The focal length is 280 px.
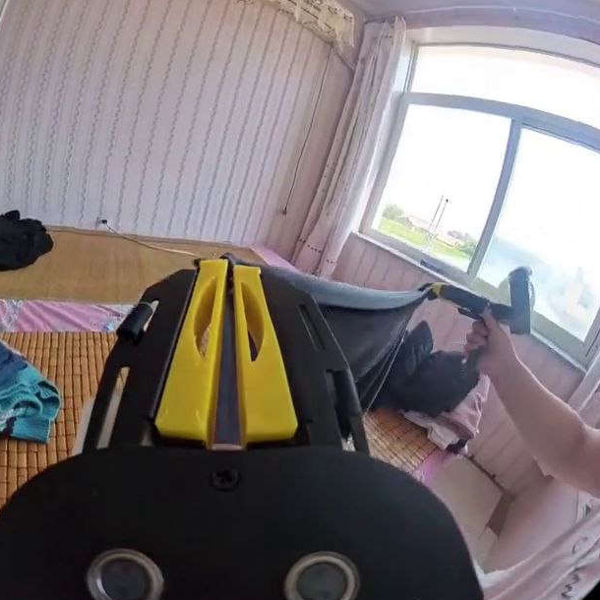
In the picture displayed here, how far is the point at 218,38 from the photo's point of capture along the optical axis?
121.7 cm

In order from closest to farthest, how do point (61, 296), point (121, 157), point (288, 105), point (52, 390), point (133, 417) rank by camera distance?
point (133, 417)
point (52, 390)
point (61, 296)
point (121, 157)
point (288, 105)

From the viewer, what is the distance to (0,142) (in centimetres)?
74.1

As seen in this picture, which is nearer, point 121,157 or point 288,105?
point 121,157

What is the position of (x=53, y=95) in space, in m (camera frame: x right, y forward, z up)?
(-1.316, 0.823, 1.115)

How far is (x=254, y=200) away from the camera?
7.013 feet

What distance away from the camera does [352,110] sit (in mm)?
2074

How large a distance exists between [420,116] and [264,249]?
70.48 inches

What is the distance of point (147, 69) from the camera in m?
1.083

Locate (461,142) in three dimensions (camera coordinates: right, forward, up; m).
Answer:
(1.309, 1.747, 1.120)

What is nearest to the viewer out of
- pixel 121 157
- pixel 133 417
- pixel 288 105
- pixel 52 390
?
pixel 133 417

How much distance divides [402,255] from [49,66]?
2.769 metres

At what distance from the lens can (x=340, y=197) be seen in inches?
90.49

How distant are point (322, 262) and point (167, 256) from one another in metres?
1.397

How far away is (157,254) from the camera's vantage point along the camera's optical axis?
1.520m

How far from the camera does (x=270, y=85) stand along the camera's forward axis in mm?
1635

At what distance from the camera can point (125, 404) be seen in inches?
2.33

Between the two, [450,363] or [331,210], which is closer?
[450,363]

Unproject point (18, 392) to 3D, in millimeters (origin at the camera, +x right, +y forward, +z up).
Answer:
(-590, 379, -238)

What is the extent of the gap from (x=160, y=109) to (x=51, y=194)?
0.889 meters

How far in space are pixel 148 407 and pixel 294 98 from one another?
237.2cm

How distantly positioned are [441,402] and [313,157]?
213.0cm
